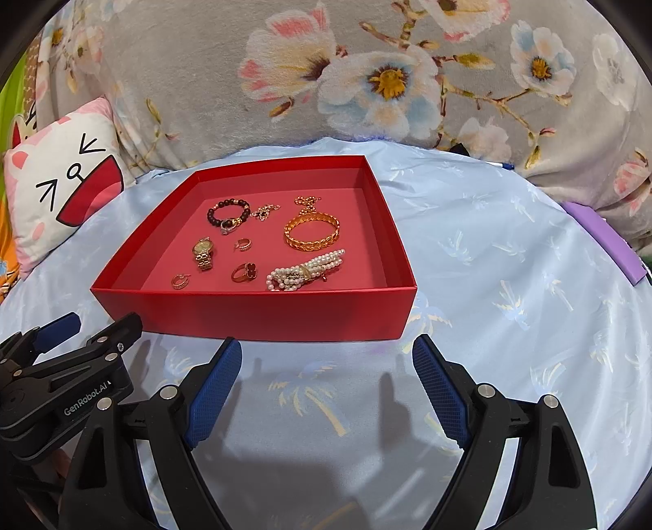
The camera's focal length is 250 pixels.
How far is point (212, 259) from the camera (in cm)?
23.3
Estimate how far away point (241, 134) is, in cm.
43.0
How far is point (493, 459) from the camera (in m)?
0.038
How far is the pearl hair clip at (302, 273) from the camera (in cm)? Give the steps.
Actual span ≈ 6.3 cm
Edges: (266, 285), (341, 262)
Span in pixels = √((341 - 266)² + (285 - 262)²) = 78 px
Depth = focal length · actual span / span in pixels = 250 · 6.3 / 78 = 20.2 cm
